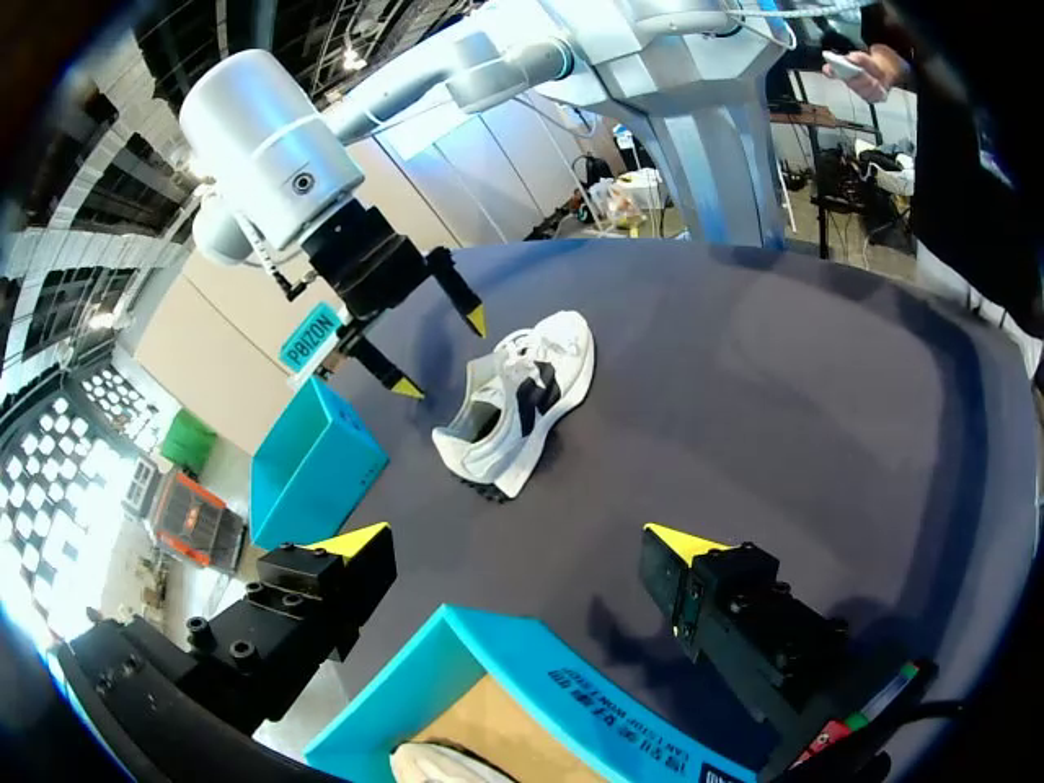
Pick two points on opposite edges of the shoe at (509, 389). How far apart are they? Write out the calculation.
Physical span ≈ 13.2 cm
Opposite edges: (471, 362), (557, 422)
Span in pixels = sqrt((557 - 471)^2 + (422 - 362)^2) = 105 px
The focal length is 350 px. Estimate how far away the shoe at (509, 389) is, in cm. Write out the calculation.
Distance from the camera = focal length * physical span / span in pixels = 350 * 13.2 / 105 = 44.0 cm
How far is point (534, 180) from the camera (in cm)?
247.0
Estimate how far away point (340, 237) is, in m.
0.218
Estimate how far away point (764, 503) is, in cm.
26.1
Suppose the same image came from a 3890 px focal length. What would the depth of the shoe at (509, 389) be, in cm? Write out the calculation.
Distance from the camera = focal length * physical span / span in pixels = 3890 * 13.2 / 105 = 489.0 cm
